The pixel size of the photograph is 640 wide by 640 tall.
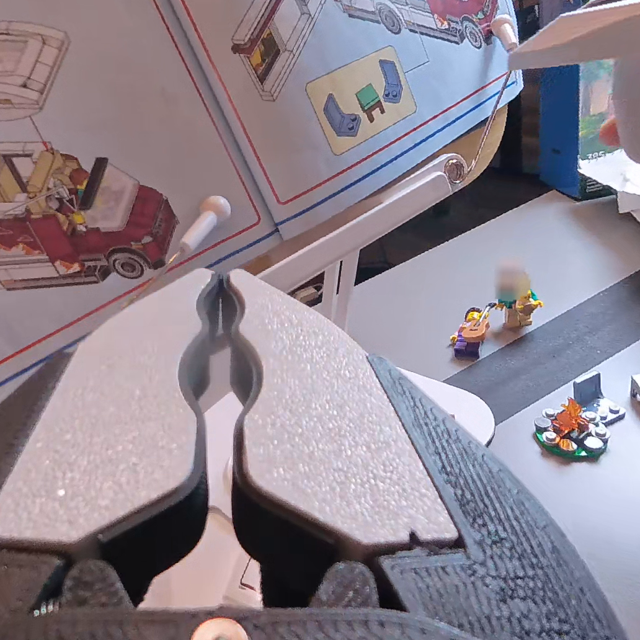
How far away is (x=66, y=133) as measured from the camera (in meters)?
0.14

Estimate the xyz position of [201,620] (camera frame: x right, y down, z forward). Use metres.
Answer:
(-0.013, 0.031, 0.051)

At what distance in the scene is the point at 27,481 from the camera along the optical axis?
6.5cm

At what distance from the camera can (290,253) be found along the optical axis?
0.19 m

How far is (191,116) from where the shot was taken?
0.17m

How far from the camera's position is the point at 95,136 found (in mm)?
149

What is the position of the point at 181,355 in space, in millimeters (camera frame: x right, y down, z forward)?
(-27, 7, 92)

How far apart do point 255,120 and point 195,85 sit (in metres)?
0.02

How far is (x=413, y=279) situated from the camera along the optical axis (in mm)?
469

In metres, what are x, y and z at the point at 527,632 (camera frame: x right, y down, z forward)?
(0.022, 0.034, 0.062)

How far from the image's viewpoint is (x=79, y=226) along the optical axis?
148mm

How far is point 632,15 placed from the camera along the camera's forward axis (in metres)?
0.18

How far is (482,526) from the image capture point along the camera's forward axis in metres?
0.07
